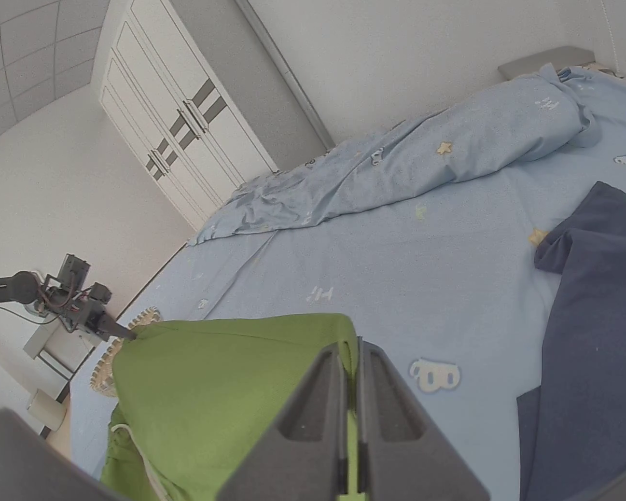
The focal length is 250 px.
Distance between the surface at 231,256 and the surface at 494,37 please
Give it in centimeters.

Close to 152.6 cm.

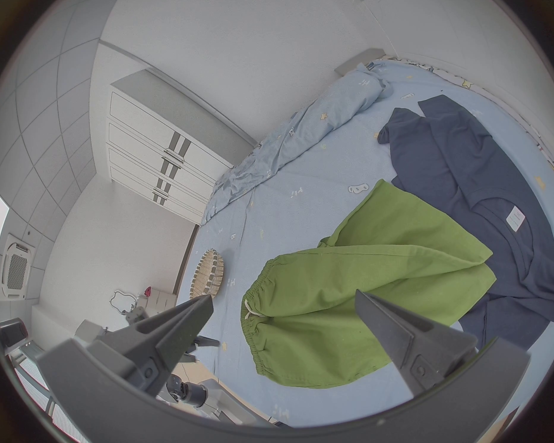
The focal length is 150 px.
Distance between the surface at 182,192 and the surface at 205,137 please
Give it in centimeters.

Close to 87.9 cm.

